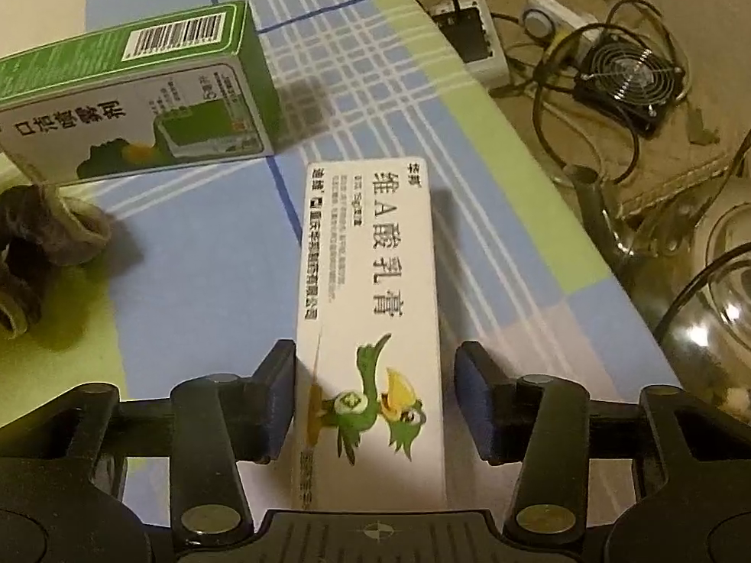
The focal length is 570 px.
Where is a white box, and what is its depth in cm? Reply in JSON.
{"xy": [371, 300], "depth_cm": 13.9}
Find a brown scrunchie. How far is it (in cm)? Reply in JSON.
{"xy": [27, 247], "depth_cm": 18.0}
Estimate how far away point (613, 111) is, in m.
0.61
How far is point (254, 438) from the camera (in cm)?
9.5
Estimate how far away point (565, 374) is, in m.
0.17
